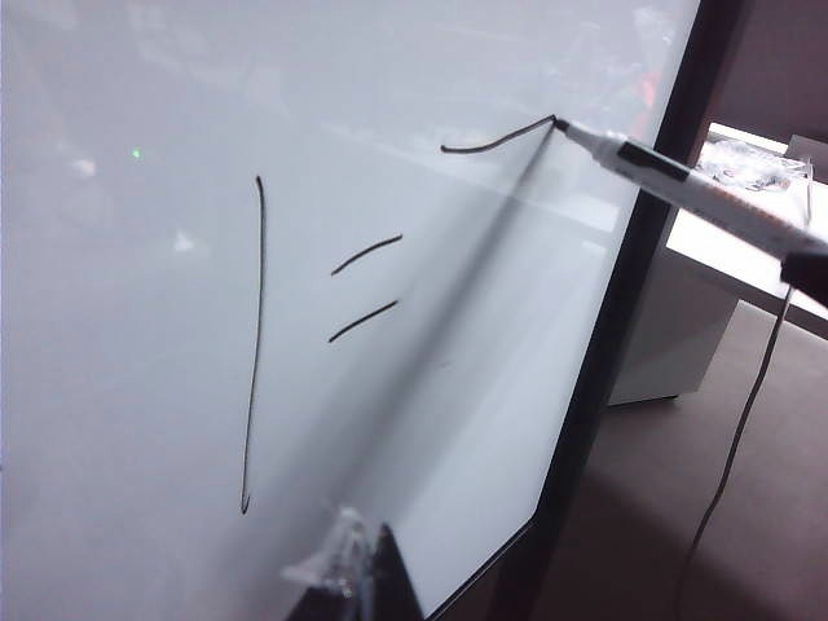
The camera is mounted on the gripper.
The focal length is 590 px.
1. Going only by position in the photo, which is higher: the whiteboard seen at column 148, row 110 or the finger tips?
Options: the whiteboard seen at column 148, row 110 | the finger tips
the whiteboard seen at column 148, row 110
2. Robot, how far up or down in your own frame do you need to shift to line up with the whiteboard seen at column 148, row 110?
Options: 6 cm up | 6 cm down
6 cm up
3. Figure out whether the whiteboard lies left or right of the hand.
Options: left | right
left
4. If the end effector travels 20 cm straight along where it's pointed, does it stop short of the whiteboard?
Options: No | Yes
No
